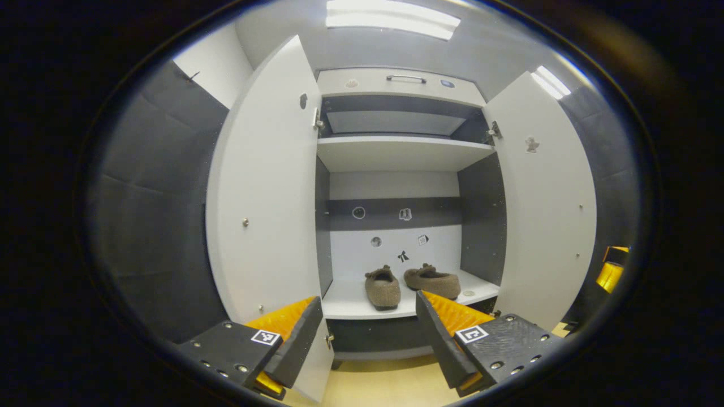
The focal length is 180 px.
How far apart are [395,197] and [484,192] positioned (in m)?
0.33

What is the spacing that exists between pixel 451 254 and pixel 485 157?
42.8cm

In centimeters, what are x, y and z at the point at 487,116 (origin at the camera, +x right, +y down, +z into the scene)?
(41.7, -34.3, 42.5)

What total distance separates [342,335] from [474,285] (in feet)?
1.51

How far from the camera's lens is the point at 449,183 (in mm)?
660

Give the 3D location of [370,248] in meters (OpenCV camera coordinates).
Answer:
(0.027, 0.170, 0.627)

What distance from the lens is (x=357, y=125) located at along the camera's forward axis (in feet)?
2.13

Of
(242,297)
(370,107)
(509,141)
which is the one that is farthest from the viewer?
(370,107)

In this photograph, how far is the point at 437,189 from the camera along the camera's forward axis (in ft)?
2.16

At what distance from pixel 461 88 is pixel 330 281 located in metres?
0.90

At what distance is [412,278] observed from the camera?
498 millimetres

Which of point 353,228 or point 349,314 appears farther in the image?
point 353,228

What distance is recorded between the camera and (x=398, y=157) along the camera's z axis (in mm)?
539

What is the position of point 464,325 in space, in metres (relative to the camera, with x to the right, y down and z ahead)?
(0.063, 0.084, 0.076)

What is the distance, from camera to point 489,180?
0.48m

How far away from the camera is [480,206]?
536mm

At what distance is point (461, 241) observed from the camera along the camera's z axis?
63.1 cm

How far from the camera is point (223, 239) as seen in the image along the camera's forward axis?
0.385 ft

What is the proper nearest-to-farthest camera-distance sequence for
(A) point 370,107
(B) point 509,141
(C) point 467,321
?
(C) point 467,321 → (B) point 509,141 → (A) point 370,107

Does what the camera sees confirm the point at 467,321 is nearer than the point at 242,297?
Yes

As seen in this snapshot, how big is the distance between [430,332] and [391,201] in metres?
0.58

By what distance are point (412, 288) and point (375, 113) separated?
68.3cm

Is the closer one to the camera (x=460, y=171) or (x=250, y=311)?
(x=250, y=311)
